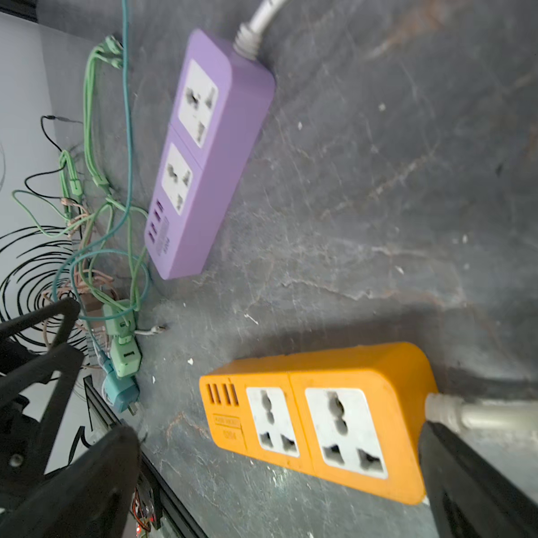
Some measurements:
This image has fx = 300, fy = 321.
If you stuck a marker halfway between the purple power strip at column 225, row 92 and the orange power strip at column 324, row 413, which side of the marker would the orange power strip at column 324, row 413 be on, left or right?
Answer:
right
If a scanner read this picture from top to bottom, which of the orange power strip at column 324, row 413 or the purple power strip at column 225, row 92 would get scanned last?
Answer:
the orange power strip
